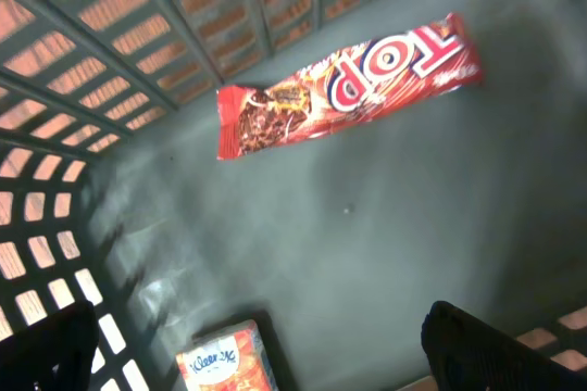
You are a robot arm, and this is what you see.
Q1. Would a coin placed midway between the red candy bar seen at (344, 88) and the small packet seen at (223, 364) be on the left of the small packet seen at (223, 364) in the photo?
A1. no

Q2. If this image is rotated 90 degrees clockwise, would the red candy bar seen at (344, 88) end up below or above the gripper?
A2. below

